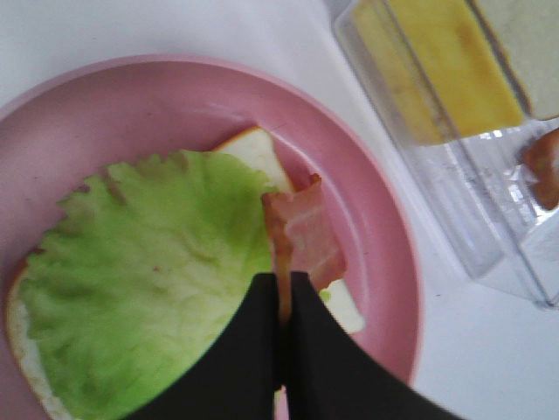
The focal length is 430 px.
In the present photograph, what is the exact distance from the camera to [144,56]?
0.566ft

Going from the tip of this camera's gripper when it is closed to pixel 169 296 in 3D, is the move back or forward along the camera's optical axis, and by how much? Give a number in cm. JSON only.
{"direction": "forward", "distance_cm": 5.3}

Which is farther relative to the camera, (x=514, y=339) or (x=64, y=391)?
(x=514, y=339)

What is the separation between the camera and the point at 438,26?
18.0cm

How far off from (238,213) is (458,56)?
112 millimetres

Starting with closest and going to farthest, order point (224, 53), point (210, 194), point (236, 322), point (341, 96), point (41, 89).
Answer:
point (236, 322) → point (41, 89) → point (210, 194) → point (224, 53) → point (341, 96)

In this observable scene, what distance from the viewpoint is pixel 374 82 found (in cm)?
23.9

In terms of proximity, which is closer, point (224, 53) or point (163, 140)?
point (163, 140)

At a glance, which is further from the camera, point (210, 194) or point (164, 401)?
point (210, 194)

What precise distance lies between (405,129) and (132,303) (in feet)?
0.541

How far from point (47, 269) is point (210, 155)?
7.5 centimetres

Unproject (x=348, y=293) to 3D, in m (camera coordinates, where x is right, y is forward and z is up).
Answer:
(0.034, 0.208, -0.049)

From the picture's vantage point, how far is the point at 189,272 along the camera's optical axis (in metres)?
0.177

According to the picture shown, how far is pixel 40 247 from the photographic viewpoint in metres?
0.157

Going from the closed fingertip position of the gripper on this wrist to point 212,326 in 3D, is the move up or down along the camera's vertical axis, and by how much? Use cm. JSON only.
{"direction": "down", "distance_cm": 2.4}

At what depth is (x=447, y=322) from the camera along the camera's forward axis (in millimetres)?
255

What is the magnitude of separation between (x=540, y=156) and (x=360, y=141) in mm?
150

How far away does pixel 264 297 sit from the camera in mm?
100

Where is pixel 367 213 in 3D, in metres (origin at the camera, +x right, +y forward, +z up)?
(0.045, 0.219, -0.012)

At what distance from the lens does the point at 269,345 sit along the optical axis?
8.3 centimetres

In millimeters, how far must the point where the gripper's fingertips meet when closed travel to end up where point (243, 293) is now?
67

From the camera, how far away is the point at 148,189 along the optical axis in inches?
6.80

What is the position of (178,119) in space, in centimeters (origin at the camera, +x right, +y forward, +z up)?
(-4.5, 19.7, 3.3)

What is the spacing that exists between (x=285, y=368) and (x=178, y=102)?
12.8 centimetres

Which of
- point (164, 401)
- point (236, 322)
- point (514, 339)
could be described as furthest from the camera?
point (514, 339)

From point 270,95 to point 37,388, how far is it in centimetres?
14.8

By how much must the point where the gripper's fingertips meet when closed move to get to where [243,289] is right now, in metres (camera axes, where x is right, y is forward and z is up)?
(-0.015, 0.064, -0.010)
